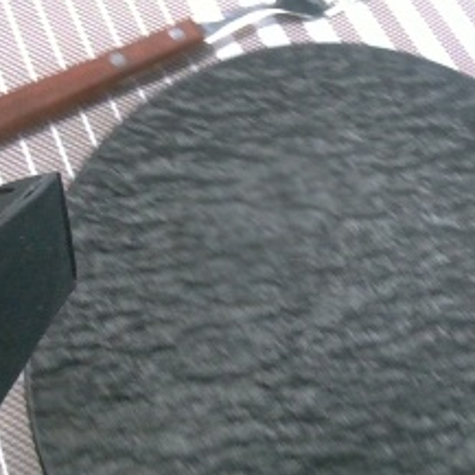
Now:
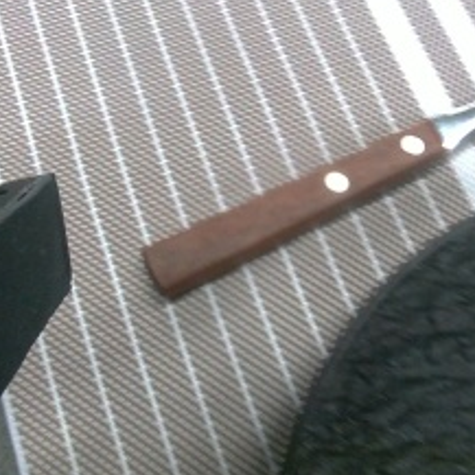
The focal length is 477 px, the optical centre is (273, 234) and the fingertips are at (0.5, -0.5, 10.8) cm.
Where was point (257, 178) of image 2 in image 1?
[60, 53]
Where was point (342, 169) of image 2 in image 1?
[124, 50]
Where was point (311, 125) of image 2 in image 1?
[104, 15]
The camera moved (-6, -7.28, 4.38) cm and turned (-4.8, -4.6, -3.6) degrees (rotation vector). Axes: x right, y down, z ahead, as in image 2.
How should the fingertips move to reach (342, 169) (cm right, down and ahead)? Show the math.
In image 1: (124, 50)
Lens distortion: small
With the camera's turn undone = (124, 50) rotated by (4.8, 4.6, 3.6) degrees = (174, -1)
Shift in y = -1 − 169 = -170 px
Pixels from centre = -1 − 234 = -235 px
Depth = (focal length × move down − pixels from centre × move ahead) / shift = (477 × (-7.28) − (-235) × 4.38) / (-170) = (-3472.56 − (-1029.3)) / (-170) = -2443.26 / (-170) = 14.4 cm
Right of the camera = (x − centre x) × depth / focal length = (342 − 273) × 14.4 / 477 = 2.1 cm
Down from the camera = (y − centre y) × depth / focal length = (169 − 234) × 14.4 / 477 = -2.0 cm
From the fingertips = (right, down, depth) − fingertips = (2.1, -2.0, 14.4) − (0.5, -0.5, 10.8) = (1.6, -1.5, 3.6) cm
Between the fingers? no
